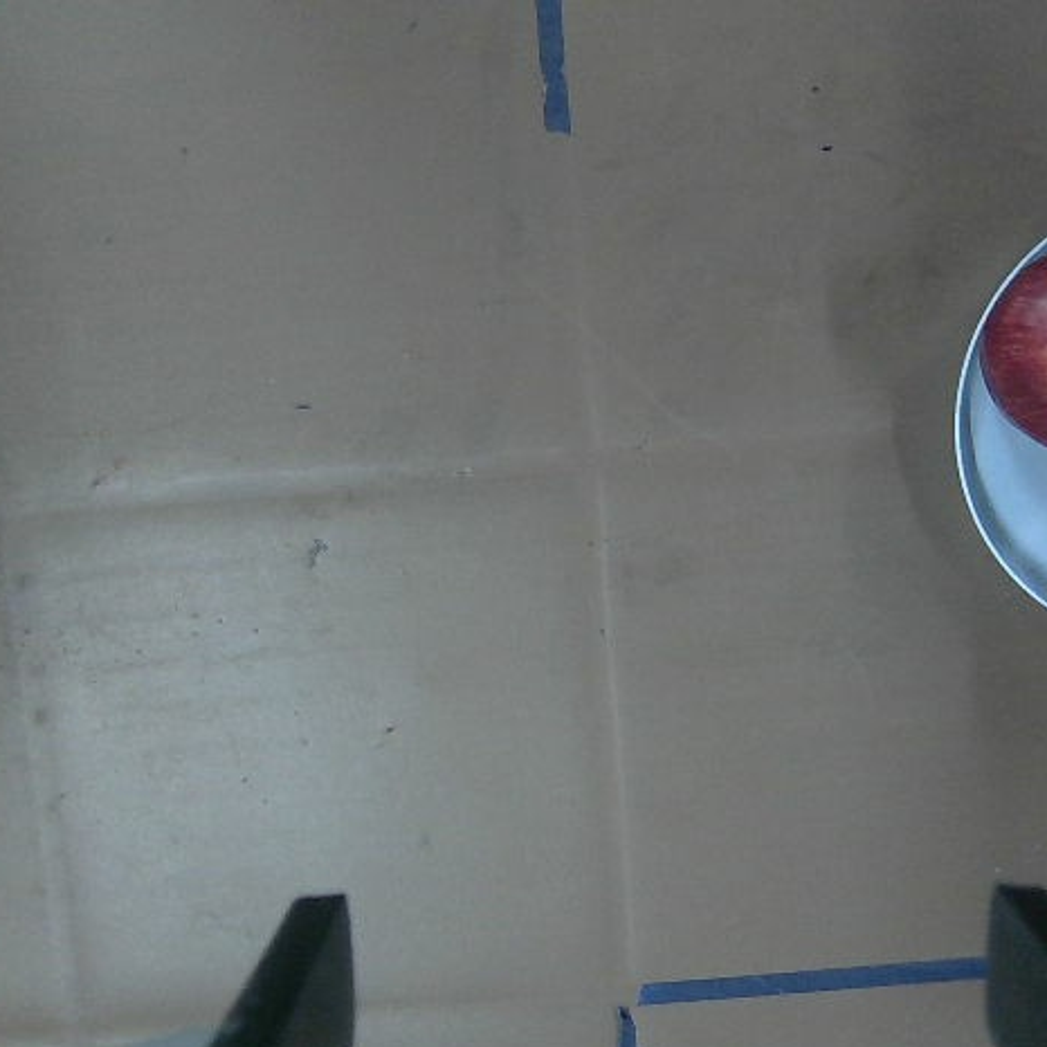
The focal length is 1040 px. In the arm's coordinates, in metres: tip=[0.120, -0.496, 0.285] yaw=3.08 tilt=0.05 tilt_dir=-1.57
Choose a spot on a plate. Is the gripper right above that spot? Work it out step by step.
Plate: at (1027, 493)
Going straight down, the gripper lands at: (620, 648)
Gap right in the image ≈ 0.166 m
Gap up in the image ≈ 0.063 m
Image right, in the arm's axes = (cos(yaw), sin(yaw)) = (cos(3.08), sin(3.08)) = (-0.998, 0.062)
Image up, in the arm's axes = (-sin(yaw), cos(yaw)) = (-0.062, -0.998)
Move = gap right × image right + gap up × image up = 0.166 × (-0.998, 0.062) + 0.063 × (-0.062, -0.998) = (-0.170, -0.053) m
Target = tip + move = (0.120, -0.496) + (-0.170, -0.053) = (-0.050, -0.549) m
Length of the move = √((-0.170)² + (-0.053)²) = 0.178 m
Lined up (within 0.02 m)? 0.178 ≥ 0.02, so no
